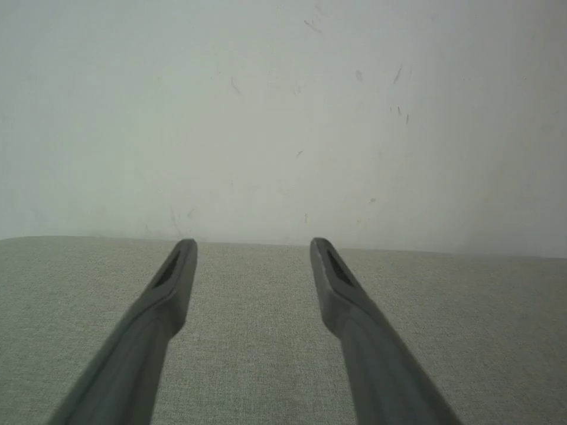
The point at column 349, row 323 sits 7.6 centimeters from the camera.
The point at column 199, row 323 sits 28.2 centimeters from the camera.
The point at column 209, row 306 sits 30.6 centimeters from the camera.
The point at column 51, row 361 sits 22.8 centimeters from the camera.
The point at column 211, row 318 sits 29.0 centimeters from the camera.
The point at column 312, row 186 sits 56.2 centimeters from the camera.
